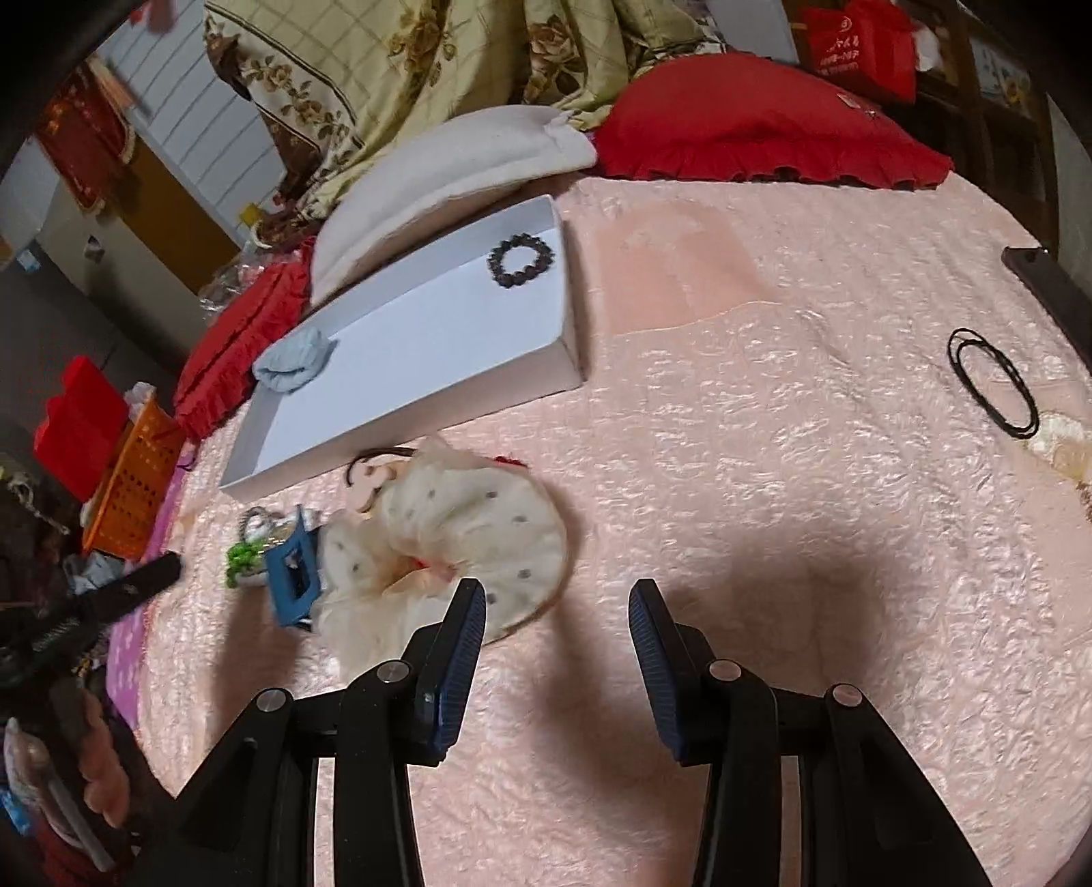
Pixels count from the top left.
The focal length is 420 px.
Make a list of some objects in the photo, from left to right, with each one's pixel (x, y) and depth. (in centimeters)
- red pillow: [216, 377]; 40.9 cm
- light blue scrunchie: [292, 361]; 34.5 cm
- white shallow box: [428, 342]; 29.8 cm
- white pillow: [446, 174]; 33.7 cm
- black beaded bracelet: [544, 258]; 28.6 cm

